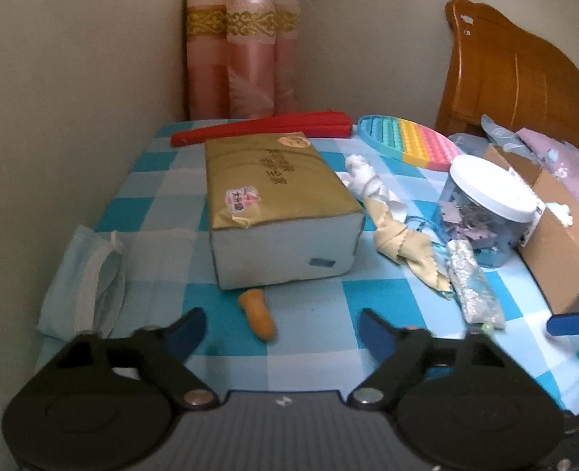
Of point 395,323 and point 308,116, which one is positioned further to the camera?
point 308,116

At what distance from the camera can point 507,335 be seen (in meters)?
0.166

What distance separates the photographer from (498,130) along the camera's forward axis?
0.849 metres

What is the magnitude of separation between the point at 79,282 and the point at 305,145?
0.201 meters

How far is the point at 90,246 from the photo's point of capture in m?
0.163

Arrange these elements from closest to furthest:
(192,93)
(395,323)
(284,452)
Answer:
1. (284,452)
2. (395,323)
3. (192,93)

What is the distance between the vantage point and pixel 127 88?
0.272 metres

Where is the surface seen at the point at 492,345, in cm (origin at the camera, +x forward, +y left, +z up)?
(7.0, -6.5, -3.5)

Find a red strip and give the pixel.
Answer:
[264, 127]

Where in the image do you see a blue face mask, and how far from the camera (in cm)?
[84,282], 14.5 cm

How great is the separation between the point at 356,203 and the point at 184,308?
128 millimetres

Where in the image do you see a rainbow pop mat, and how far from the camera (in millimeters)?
(406, 141), 419 millimeters

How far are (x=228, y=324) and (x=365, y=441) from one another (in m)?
0.137

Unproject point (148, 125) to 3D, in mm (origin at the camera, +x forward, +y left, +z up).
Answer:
(359, 202, 159)

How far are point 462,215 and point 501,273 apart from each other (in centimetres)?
7.2

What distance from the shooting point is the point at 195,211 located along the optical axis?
252 millimetres

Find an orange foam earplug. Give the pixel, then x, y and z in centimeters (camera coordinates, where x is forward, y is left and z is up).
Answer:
(258, 314), at (16.1, 1.8, -4.5)

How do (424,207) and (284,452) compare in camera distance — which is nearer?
(284,452)

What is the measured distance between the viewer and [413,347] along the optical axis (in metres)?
0.079

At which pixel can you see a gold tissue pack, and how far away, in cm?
(275, 205), 16.4 cm

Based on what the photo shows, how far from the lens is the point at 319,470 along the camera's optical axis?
0.036 m

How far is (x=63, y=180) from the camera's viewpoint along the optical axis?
17.4cm
